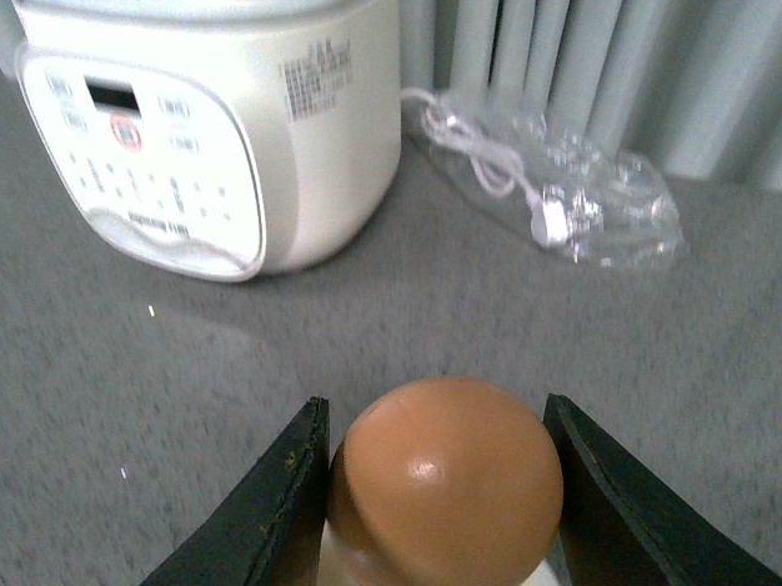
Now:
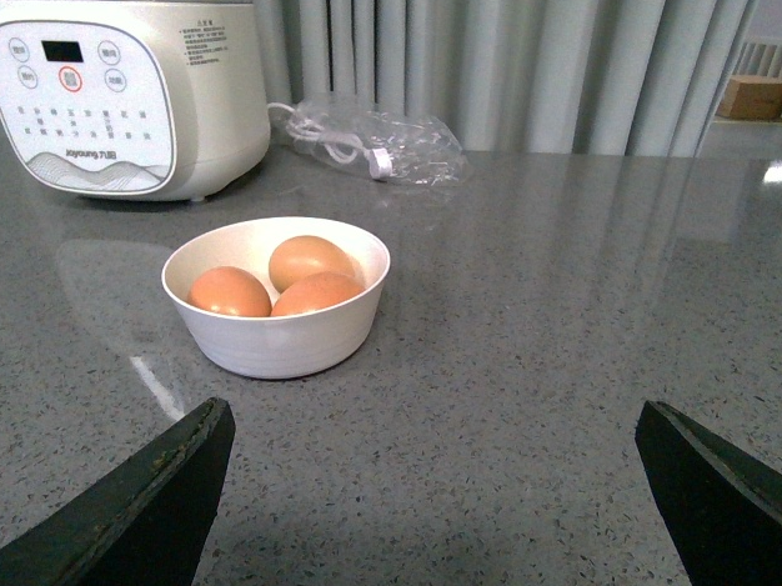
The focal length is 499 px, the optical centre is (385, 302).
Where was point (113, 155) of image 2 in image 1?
[185, 231]
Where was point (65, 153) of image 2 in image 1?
[128, 216]
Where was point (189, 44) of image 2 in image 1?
[292, 85]
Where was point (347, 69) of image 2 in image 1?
[520, 47]
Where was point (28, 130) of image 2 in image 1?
[83, 181]
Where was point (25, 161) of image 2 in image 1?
[84, 213]
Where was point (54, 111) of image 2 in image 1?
[110, 168]
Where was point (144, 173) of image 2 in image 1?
[224, 257]
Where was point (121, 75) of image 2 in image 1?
[193, 140]
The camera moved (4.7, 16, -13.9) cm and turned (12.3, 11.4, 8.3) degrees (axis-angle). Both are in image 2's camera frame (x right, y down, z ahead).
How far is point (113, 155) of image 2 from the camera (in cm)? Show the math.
In image 1: (185, 231)
Lens distortion: small
Corrected for the turn = (185, 231) rotated by (-12.3, -11.4, -8.3) degrees = (57, 377)
Disparity in y = 377 - 155 = 222 px
Pixels from centre = 377 - 302 = 75 px
Depth = (focal length * move down - pixels from centre * move ahead) / disparity = (499 * 16 - 75 * (-13.9)) / 222 = (7984 - (-1042.5)) / 222 = 9026.5 / 222 = 40.7 cm
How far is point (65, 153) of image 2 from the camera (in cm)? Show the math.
In image 1: (128, 216)
Lens distortion: small
Corrected for the turn = (128, 216) rotated by (-12.3, -11.4, -8.3) degrees = (-15, 370)
Disparity in y = 370 - 153 = 217 px
Pixels from centre = 370 - 302 = 68 px
Depth = (focal length * move down - pixels from centre * move ahead) / disparity = (499 * 16 - 68 * (-13.9)) / 217 = (7984 - (-945.2)) / 217 = 8929.2 / 217 = 41.1 cm
